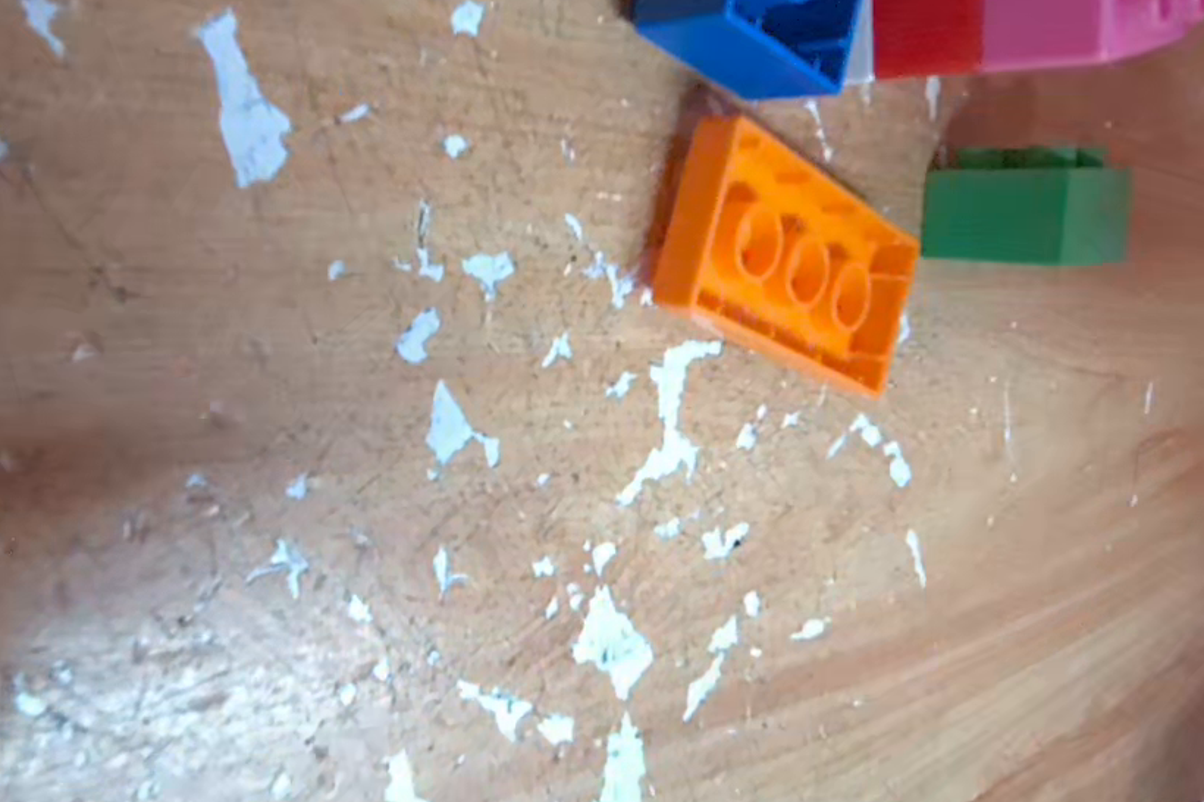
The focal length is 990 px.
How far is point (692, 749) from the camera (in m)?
0.205
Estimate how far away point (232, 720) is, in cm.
13.7
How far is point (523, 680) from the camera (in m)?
0.171
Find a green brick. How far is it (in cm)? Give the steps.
Location: (1024, 206)
Edge pixels: (1025, 149), (1025, 263)
Apparent size = 263 - 149 = 114 px
Actual size ≈ 2.3 cm
Distance from the camera = focal length · actual size / apparent size = 990 · 2.3 / 114 = 20.0 cm
